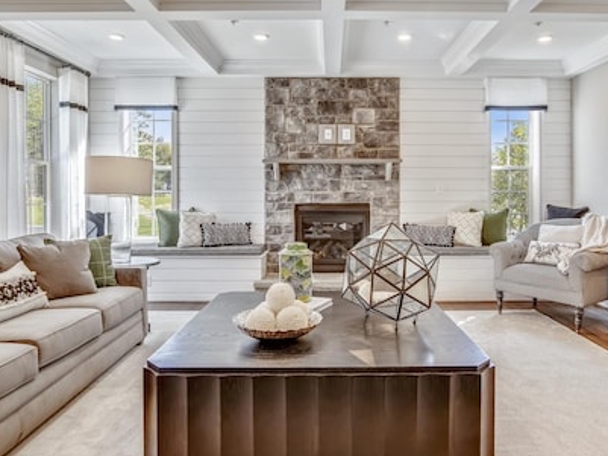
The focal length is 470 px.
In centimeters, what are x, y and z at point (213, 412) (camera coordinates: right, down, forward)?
(-34, 70, 185)

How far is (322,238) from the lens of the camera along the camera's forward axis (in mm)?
5853

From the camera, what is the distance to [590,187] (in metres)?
5.22

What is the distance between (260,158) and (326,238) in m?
1.29

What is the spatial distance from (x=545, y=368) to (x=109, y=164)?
373cm

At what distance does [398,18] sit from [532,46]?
207cm

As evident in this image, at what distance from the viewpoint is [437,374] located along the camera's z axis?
182cm

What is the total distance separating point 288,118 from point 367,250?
12.1 ft

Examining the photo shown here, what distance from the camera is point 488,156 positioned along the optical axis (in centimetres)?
562

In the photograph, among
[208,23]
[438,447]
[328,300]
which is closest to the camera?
[438,447]

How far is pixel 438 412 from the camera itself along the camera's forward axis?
1827 millimetres

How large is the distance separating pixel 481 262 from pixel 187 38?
3.82m

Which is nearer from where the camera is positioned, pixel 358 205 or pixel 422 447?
pixel 422 447

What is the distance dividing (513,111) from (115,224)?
508 centimetres

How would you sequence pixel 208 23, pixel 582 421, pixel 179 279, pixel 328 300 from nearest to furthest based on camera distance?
pixel 582 421 → pixel 328 300 → pixel 208 23 → pixel 179 279

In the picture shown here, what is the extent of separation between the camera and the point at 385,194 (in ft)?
18.7

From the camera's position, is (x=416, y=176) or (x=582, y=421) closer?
(x=582, y=421)

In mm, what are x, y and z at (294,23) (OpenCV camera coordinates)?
(-76, -1843, 4135)

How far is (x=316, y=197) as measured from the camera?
5.74m

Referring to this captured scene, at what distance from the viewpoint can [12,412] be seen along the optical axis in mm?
2246

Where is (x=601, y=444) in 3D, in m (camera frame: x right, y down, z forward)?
(1.38, 1.00, 2.13)

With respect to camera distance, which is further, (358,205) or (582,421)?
(358,205)

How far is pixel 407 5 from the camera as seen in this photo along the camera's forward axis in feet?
11.2
